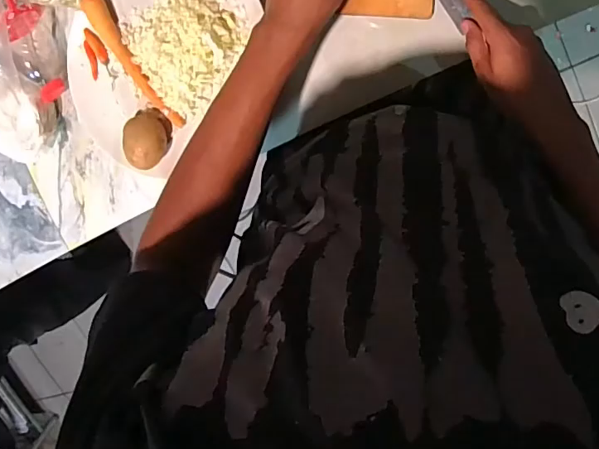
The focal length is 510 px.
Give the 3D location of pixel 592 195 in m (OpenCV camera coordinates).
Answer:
(0.240, -0.018, 0.372)

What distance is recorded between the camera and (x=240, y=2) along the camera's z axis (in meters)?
0.49

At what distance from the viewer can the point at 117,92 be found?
1.800 feet

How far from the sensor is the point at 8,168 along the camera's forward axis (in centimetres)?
64.1

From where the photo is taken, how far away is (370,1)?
46.6 centimetres

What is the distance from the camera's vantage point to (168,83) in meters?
0.52

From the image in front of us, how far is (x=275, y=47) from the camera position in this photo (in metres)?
0.40

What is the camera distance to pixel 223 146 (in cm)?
41.5

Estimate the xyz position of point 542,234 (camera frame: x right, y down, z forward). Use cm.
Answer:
(14.8, 0.9, 28.9)

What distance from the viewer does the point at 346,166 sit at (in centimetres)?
37.0

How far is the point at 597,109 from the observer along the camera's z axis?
1.26 m
